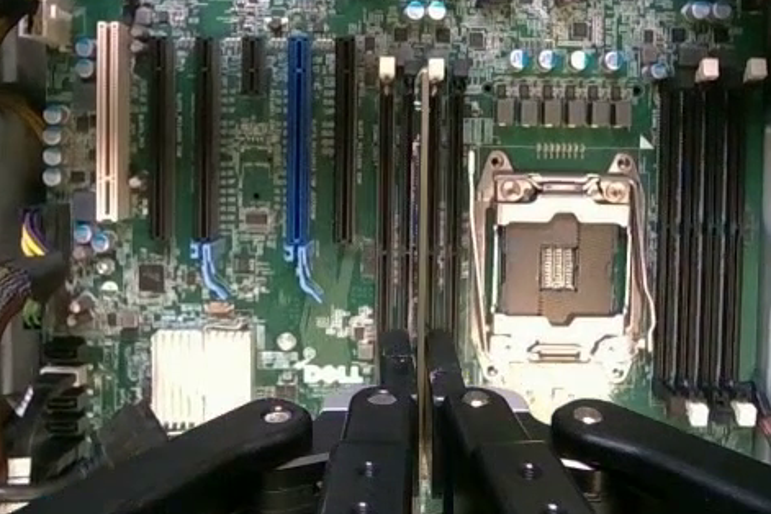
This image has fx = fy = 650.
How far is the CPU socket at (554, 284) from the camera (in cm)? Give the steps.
Physical size ≈ 7.5 cm
Endpoints: (475, 284), (644, 284)
Apparent size = 644 - 475 = 169 px
Distance from the camera = focal length · physical size / apparent size = 650 · 7.5 / 169 = 28.8 cm
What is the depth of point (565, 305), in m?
0.285
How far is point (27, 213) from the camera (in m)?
0.262
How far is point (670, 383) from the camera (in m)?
0.284
